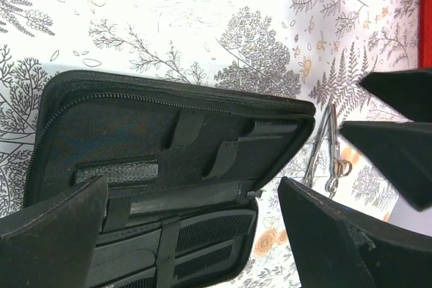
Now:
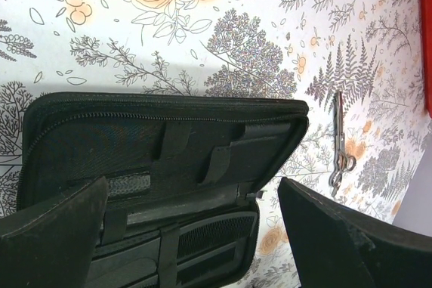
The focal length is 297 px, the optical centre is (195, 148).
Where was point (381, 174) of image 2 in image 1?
[373, 184]
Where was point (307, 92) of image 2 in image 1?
[310, 95]
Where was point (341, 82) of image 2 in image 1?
[343, 88]
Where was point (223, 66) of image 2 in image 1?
[234, 62]
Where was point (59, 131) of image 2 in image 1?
[77, 108]
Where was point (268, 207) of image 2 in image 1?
[266, 207]
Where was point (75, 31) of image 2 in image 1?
[94, 12]
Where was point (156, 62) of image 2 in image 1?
[170, 51]
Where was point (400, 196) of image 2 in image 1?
[390, 206]
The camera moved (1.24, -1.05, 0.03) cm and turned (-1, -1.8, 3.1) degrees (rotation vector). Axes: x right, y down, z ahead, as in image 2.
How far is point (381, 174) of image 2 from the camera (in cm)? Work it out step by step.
Match in image 1: (373, 184)
Lens distortion: small
Without the rotation = (373, 184) rotated by (1, 1.8, -3.1) degrees = (387, 169)
Shift in x = 387 − 381 = 6 px, too small to triangulate
Depth ≈ 54.2 cm
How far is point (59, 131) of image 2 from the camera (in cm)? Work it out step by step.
Match in image 1: (77, 108)
Lens distortion: small
Without the rotation = (77, 108) rotated by (1, 1.8, -3.1) degrees = (85, 109)
Shift in x = 85 − 59 = 26 px
Pixels from centre = 85 − 195 = -110 px
Depth = (focal length × move right − pixels from centre × move ahead) / shift = (297 × 1.24 − (-110) × 0.03) / 26 = (368.28 − (-3.3)) / 26 = 371.58 / 26 = 14.3 cm
